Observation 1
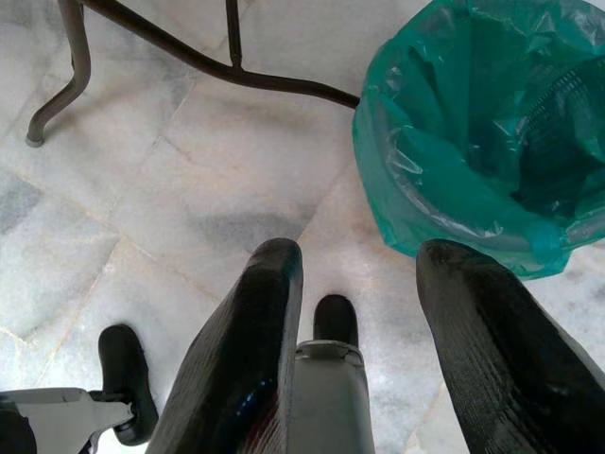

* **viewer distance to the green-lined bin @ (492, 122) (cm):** 52.0
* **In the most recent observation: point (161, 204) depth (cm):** 68.2
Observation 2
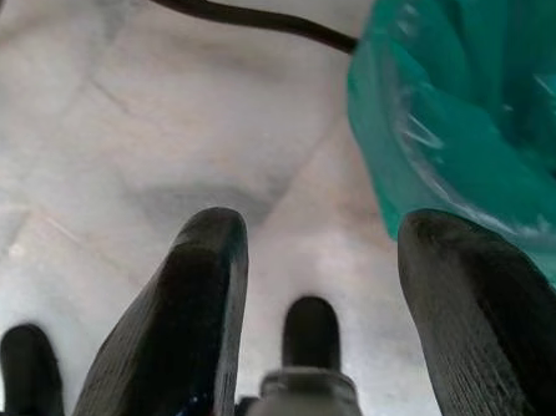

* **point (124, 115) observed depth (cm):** 67.7
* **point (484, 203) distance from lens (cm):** 37.3
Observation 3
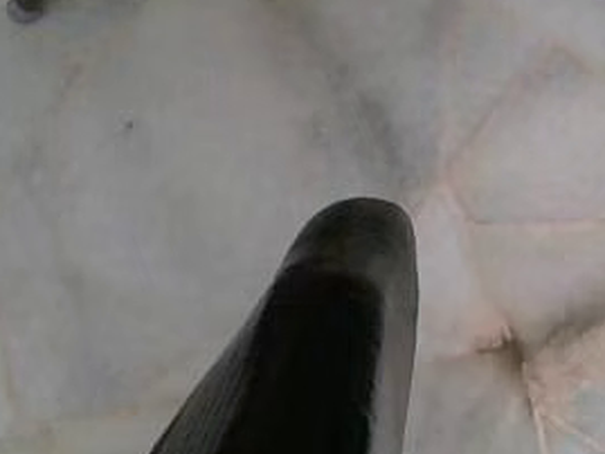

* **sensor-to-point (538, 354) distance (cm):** 66.6
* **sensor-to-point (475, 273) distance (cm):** 69.3
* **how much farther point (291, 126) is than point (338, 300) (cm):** 69.0
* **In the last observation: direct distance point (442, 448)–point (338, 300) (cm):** 62.7
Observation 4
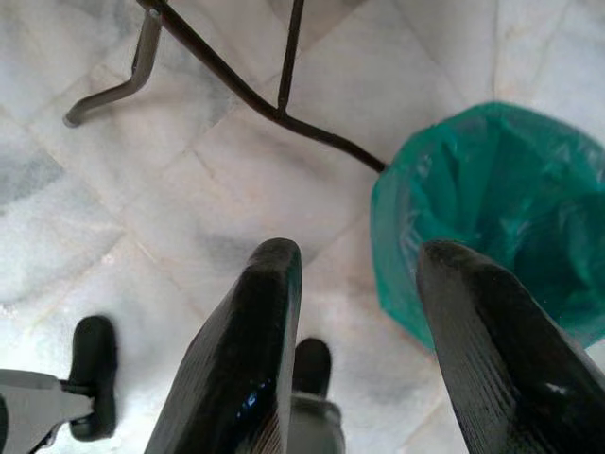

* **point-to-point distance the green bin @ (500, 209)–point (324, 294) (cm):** 31.3
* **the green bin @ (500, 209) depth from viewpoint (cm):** 54.4
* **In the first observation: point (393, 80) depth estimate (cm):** 38.9
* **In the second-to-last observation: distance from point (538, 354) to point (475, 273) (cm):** 7.7
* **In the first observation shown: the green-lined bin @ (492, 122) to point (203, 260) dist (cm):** 49.8
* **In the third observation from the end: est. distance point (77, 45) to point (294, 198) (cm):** 37.9
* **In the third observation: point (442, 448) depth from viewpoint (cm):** 66.9
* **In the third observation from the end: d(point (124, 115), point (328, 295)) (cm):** 36.5
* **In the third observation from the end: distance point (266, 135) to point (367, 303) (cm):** 25.1
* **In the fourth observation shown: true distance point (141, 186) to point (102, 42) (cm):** 33.6
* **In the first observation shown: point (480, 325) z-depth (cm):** 6.5
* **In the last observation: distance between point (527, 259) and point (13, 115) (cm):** 97.3
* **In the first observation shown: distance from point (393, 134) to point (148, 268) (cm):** 48.9
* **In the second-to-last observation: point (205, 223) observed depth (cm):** 75.8
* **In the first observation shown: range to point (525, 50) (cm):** 41.0
